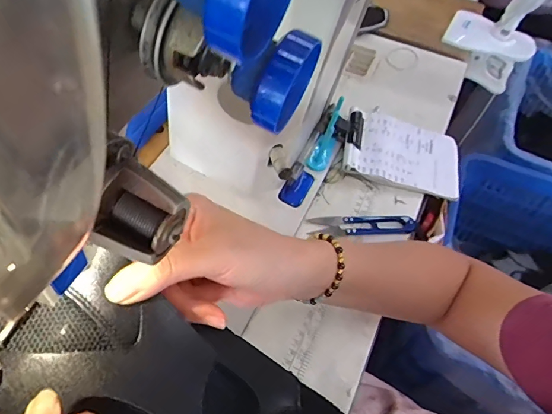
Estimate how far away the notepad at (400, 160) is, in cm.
53.9
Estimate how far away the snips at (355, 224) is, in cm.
47.8
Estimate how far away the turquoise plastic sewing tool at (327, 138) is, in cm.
50.6
